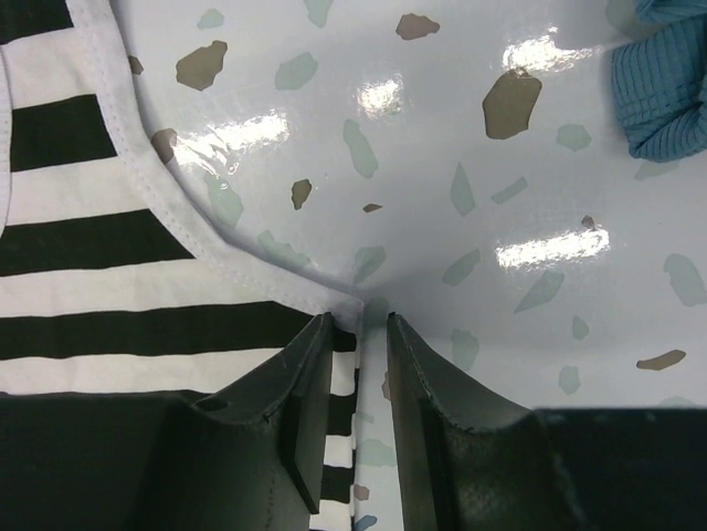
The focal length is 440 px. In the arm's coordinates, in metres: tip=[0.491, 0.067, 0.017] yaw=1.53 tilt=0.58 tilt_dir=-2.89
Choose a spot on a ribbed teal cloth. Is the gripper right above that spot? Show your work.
Ribbed teal cloth: pixel (658, 83)
Spot straight below the gripper: (359, 321)
Gap right in the image: about 0.074 m
Gap up in the image: about 0.074 m
Image right, in the arm's axes = (cos(yaw), sin(yaw)) = (cos(1.53), sin(1.53)) = (0.041, 0.999)
Image up, in the arm's axes = (-sin(yaw), cos(yaw)) = (-0.999, 0.041)
Move = gap right * image right + gap up * image up = 0.074 * (0.041, 0.999) + 0.074 * (-0.999, 0.041) = (-0.071, 0.077) m
Target = tip + move = (0.491, 0.067) + (-0.071, 0.077) = (0.420, 0.144) m
Length of the move = sqrt((-0.071)^2 + 0.077^2) = 0.105 m
Lined up (within 0.02 m)? 0.105 >= 0.02, so no
